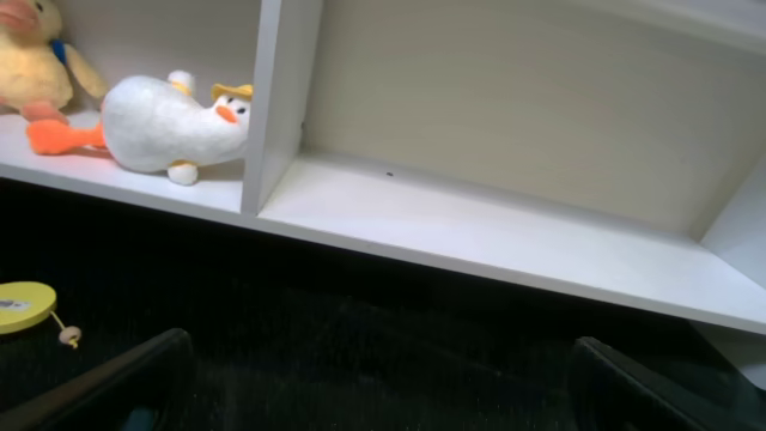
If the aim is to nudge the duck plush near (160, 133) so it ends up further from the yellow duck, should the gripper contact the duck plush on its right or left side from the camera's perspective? left
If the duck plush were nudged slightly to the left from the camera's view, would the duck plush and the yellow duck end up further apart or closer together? closer together
